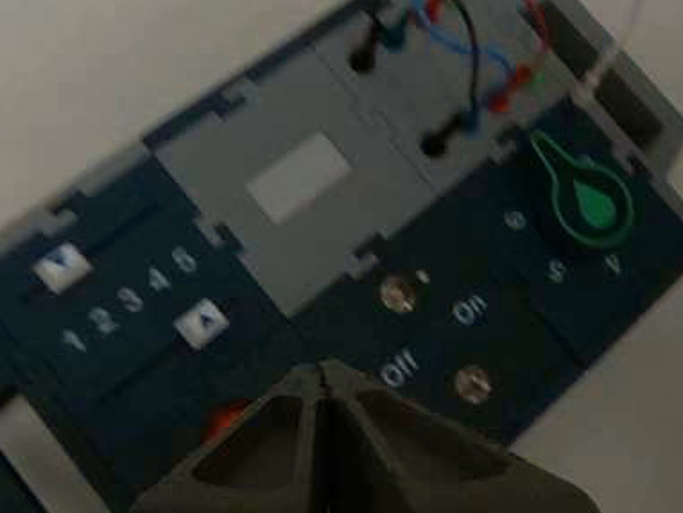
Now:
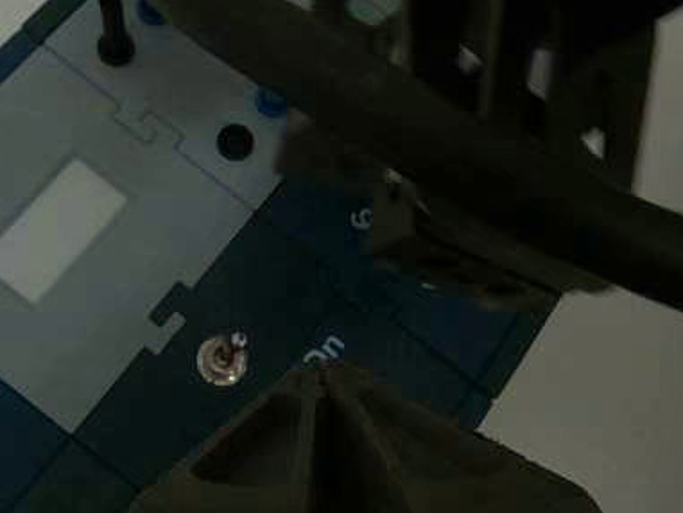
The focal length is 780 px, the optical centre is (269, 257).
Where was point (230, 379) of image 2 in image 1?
[406, 307]
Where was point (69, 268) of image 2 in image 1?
[304, 205]
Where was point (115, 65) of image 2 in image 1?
[359, 72]
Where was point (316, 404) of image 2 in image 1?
on the gripper
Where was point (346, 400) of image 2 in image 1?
on the gripper
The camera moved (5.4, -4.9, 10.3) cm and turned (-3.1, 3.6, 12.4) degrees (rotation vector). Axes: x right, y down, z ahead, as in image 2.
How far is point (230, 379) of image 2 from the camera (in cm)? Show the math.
Same point in image 1: (406, 307)
Lens distortion: small
Corrected for the turn = (406, 307) rotated by (3.1, -3.6, -12.4) degrees = (359, 240)
Parallax in y = 240 − 379 = -139 px
Pixels from centre = 240 − 257 = -17 px
Depth = (focal length × move down − pixels from centre × move ahead) ÷ parallax = (780 × (-4.9) − (-17) × 10.3) ÷ (-139) = (-3822 − (-175.1)) ÷ (-139) = -3646.9 ÷ (-139) = 26.2 cm
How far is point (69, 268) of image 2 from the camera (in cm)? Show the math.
Same point in image 1: (304, 205)
Lens distortion: small
Corrected for the turn = (304, 205) rotated by (3.1, -3.6, -12.4) degrees = (239, 162)
Parallax in x = 239 − 69 = 170 px
Pixels from centre = 239 − 269 = -30 px
Depth = (focal length × move right − pixels from centre × move ahead) ÷ parallax = (780 × 5.4 − (-30) × 10.3) ÷ 170 = (4212 − (-309)) ÷ 170 = 4521 ÷ 170 = 26.6 cm
